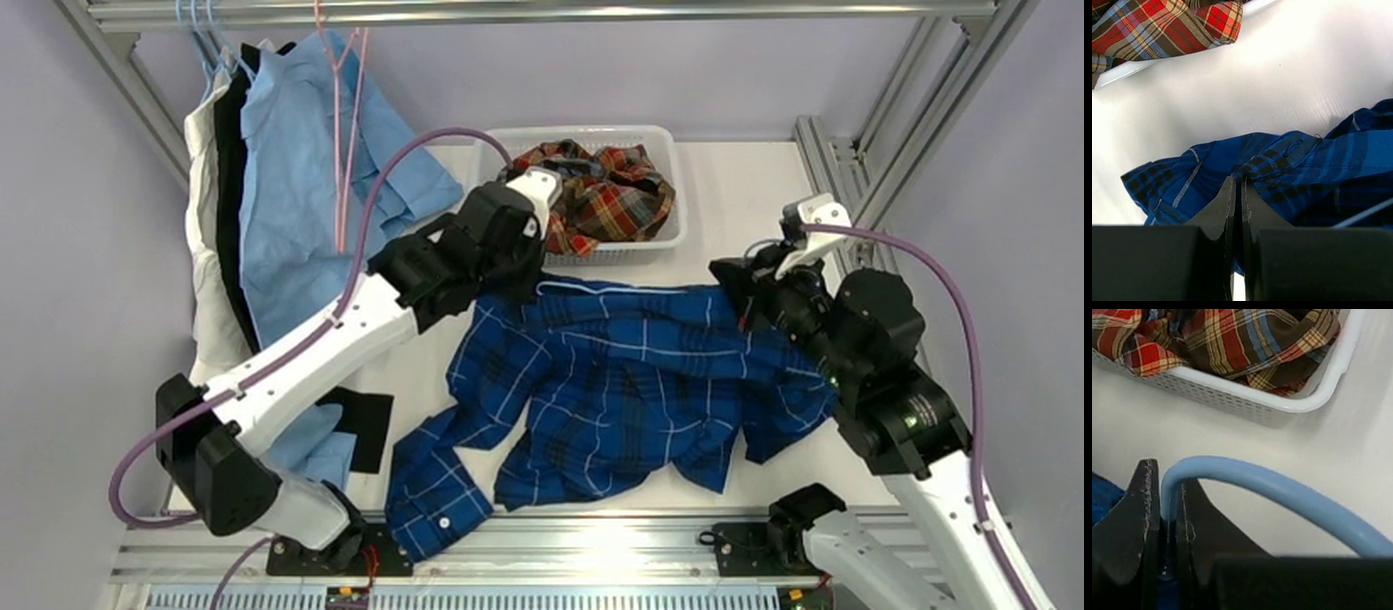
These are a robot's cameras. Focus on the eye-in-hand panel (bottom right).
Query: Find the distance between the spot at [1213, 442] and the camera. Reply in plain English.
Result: 52.8 centimeters, roughly.
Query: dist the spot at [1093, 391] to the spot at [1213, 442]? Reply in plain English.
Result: Roughly 16.6 centimeters.
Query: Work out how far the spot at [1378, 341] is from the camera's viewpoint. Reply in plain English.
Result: Depth: 60.3 centimeters.
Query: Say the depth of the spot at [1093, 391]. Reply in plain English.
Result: Close to 55.5 centimeters.
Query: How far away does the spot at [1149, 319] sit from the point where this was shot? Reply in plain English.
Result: Looks like 48.4 centimeters.
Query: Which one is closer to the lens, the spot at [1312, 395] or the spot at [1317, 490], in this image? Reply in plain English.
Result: The spot at [1312, 395] sits closer.
